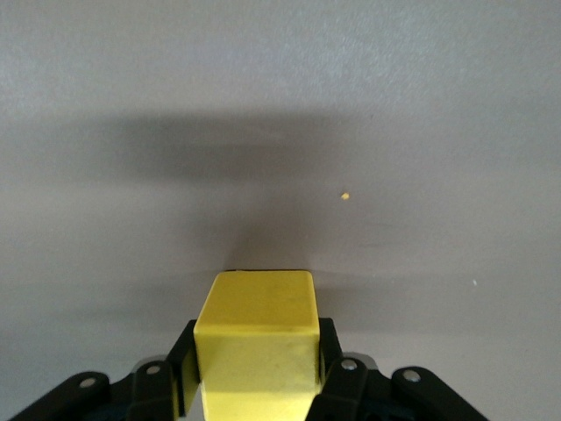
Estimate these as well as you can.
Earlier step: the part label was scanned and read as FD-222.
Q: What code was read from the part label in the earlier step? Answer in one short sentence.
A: The part label was read as FD-222.
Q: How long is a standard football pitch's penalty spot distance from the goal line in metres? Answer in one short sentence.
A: The penalty spot is about 11 metres from the goal line.
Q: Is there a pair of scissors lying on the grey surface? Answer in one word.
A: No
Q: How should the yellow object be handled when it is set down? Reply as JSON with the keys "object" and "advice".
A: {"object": "yellow block", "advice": "Keep it level, lower it gently onto the surface, then let go."}
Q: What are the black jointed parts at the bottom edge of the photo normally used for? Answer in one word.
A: Gripping
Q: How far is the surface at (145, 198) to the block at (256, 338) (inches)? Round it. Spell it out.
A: three inches
